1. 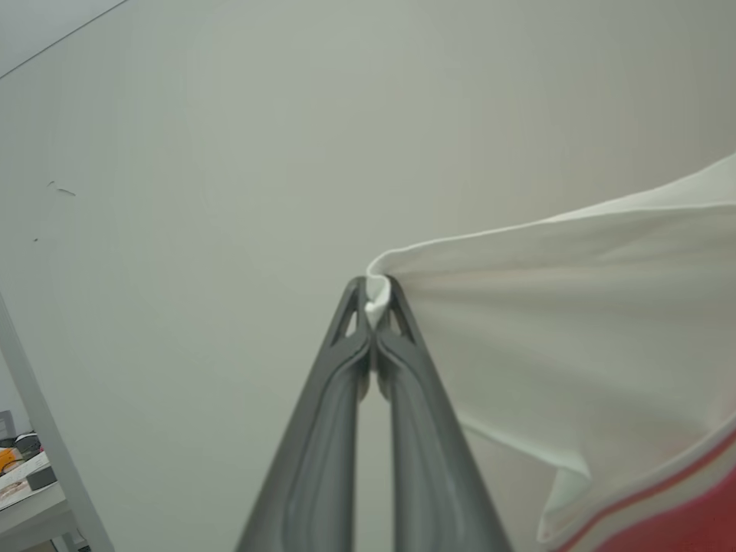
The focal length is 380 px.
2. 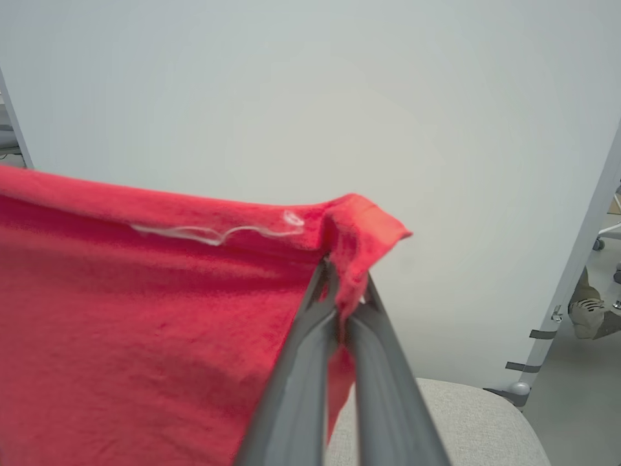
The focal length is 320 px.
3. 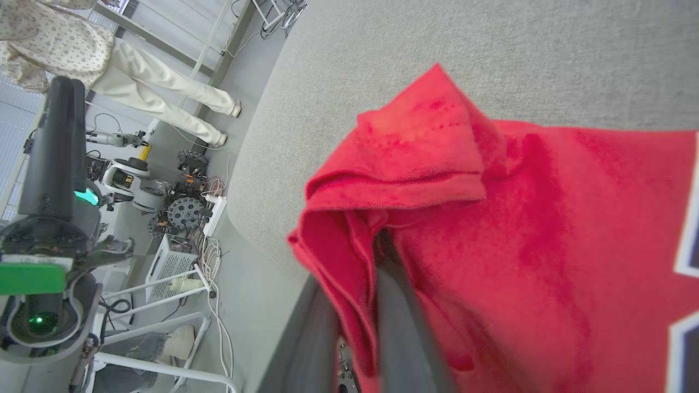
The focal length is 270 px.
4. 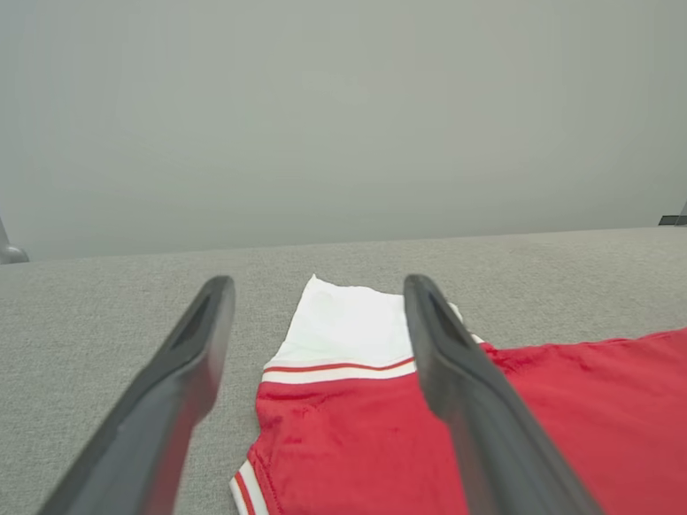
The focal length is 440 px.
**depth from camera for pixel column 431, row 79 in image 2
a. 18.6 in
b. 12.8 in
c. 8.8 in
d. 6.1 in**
a.

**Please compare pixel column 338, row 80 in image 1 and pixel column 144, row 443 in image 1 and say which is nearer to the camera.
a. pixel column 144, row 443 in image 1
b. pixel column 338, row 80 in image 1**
b.

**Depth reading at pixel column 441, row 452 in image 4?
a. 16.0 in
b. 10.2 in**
b.

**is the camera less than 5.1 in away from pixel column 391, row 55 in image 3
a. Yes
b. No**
b.

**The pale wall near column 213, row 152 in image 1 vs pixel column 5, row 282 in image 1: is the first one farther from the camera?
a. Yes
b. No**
b.

